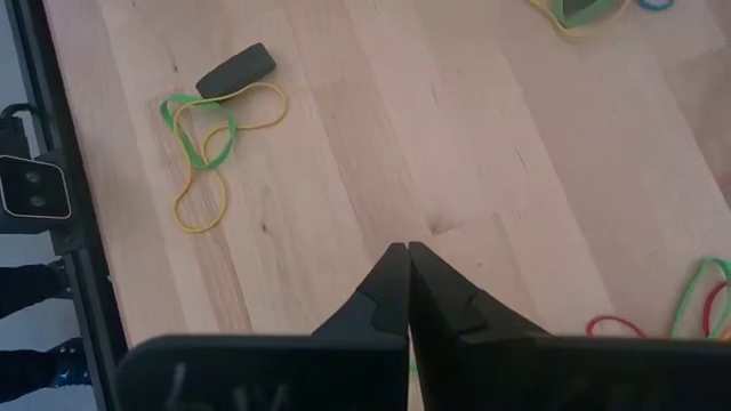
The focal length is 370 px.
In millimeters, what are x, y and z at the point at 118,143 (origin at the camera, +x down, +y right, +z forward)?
(-48, -190, 285)

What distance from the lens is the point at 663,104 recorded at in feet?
0.831

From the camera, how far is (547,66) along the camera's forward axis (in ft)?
0.863

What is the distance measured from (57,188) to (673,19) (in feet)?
1.483

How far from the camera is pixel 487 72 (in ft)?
0.874

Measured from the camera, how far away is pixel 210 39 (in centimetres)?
28.8

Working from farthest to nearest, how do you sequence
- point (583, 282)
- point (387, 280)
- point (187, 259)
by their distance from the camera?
1. point (187, 259)
2. point (583, 282)
3. point (387, 280)

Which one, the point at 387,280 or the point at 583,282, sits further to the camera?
the point at 583,282

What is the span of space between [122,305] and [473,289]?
286 millimetres

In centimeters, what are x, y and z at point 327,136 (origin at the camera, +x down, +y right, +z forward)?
(-5.0, -2.6, 27.1)

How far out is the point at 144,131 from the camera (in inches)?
11.19

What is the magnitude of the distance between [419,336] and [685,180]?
26.4 cm

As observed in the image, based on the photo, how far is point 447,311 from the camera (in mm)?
66

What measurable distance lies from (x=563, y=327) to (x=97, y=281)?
0.329 m

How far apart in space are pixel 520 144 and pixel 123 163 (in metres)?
0.295

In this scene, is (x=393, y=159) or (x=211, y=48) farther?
(x=211, y=48)

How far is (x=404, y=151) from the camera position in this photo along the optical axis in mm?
265

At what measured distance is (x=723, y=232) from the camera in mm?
241

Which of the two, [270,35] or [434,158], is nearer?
[434,158]

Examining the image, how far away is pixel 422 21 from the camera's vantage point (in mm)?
275

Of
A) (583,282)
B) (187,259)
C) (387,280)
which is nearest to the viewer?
(387,280)

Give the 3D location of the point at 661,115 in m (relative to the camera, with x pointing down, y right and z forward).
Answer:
(-0.061, 0.205, 0.252)

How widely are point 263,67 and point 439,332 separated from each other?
252 millimetres
